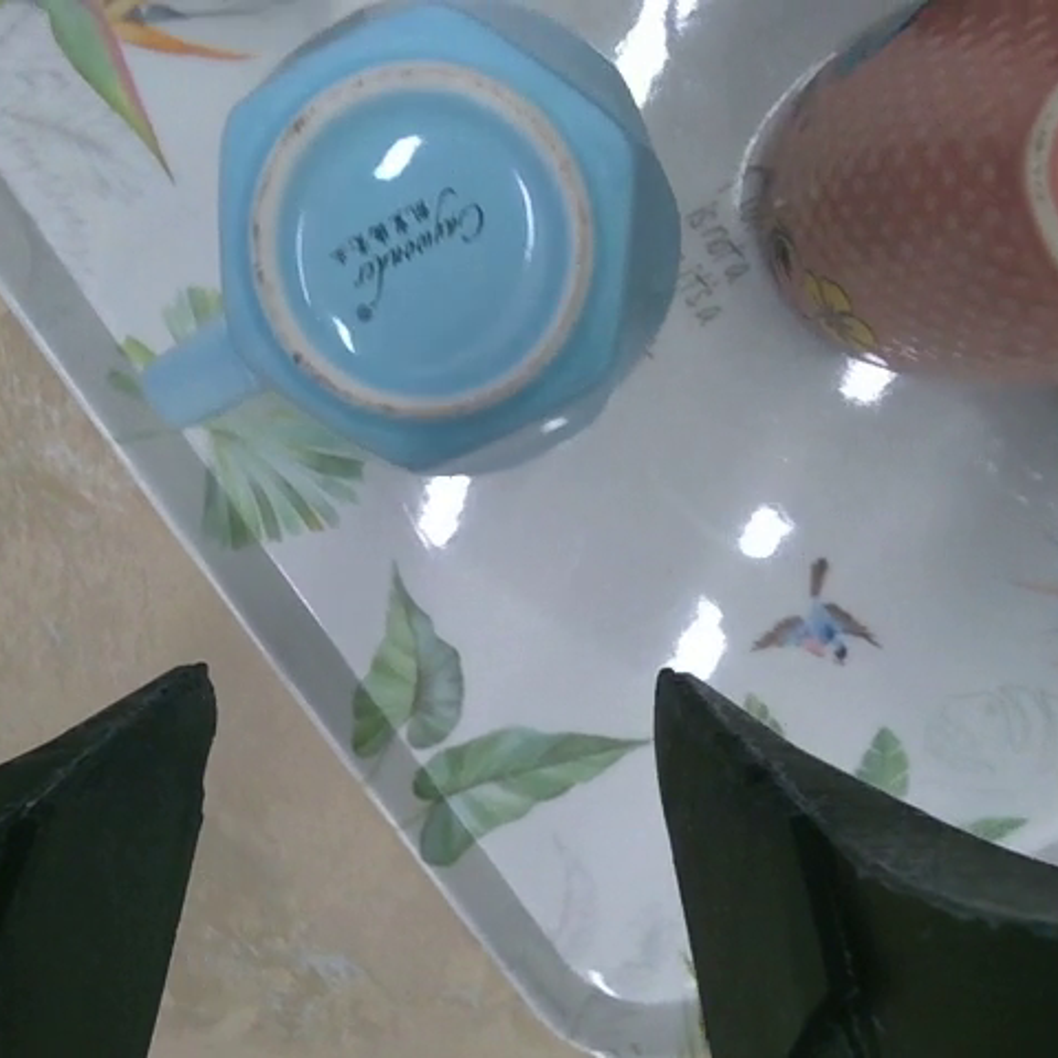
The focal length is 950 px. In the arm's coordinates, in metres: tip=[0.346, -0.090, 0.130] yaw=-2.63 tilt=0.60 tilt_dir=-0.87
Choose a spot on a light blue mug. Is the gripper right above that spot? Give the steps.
Light blue mug: at (430, 230)
Where the gripper would land: (503, 523)
Offset right in the picture ≈ 0.001 m
Offset up in the picture ≈ 0.068 m
Picture right, in the arm's axes = (cos(yaw), sin(yaw)) = (cos(-2.63), sin(-2.63)) = (-0.872, -0.490)
Picture up, in the arm's axes = (-sin(yaw), cos(yaw)) = (0.490, -0.872)
Move = offset right × picture right + offset up × picture up = 0.001 × (-0.872, -0.490) + 0.068 × (0.490, -0.872) = (0.032, -0.060) m
New position = tip + move = (0.346, -0.090) + (0.032, -0.060) = (0.378, -0.150) m
Length of the move = √(0.032² + (-0.060)²) = 0.068 m
Lined up (within 0.02 m)? 0.068 ≥ 0.02, so no
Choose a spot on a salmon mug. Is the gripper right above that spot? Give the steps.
Salmon mug: at (988, 199)
Where the gripper would land: (503, 523)
Offset right in the picture ≈ 0.080 m
Offset up in the picture ≈ 0.075 m
Picture right, in the arm's axes = (cos(yaw), sin(yaw)) = (cos(-2.63), sin(-2.63)) = (-0.872, -0.490)
Picture up, in the arm's axes = (-sin(yaw), cos(yaw)) = (0.490, -0.872)
Move = offset right × picture right + offset up × picture up = 0.080 × (-0.872, -0.490) + 0.075 × (0.490, -0.872) = (-0.033, -0.105) m
New position = tip + move = (0.346, -0.090) + (-0.033, -0.105) = (0.313, -0.195) m
Length of the move = √((-0.033)² + (-0.105)²) = 0.110 m
Lined up (within 0.02 m)? 0.110 ≥ 0.02, so no
